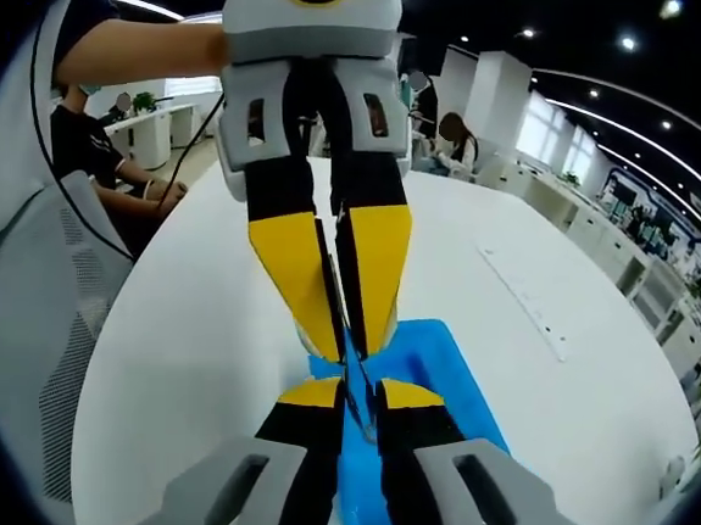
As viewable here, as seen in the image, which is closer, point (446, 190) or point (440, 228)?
point (440, 228)

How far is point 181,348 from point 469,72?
5.198 m

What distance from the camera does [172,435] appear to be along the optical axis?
0.433 feet

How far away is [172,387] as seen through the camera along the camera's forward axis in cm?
16.5

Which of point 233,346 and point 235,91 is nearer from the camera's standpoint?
point 235,91

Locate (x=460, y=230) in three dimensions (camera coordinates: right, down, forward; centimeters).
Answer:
(23.3, -6.8, 51.3)

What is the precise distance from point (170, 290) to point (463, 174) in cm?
224.3

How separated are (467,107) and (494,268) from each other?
4.354 m

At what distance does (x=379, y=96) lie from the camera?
0.093 m

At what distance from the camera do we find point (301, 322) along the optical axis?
0.244ft

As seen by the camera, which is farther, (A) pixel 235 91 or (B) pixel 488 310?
(B) pixel 488 310

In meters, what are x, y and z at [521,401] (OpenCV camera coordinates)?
(0.185, 0.153, 0.207)

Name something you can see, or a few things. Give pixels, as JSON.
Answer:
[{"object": "tweezers", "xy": [363, 381]}]

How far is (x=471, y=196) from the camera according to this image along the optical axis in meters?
0.751

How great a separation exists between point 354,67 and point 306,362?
0.225 metres

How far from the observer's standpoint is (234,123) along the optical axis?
80 mm

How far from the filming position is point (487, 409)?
149 mm

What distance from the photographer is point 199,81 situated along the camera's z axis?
2.942 metres
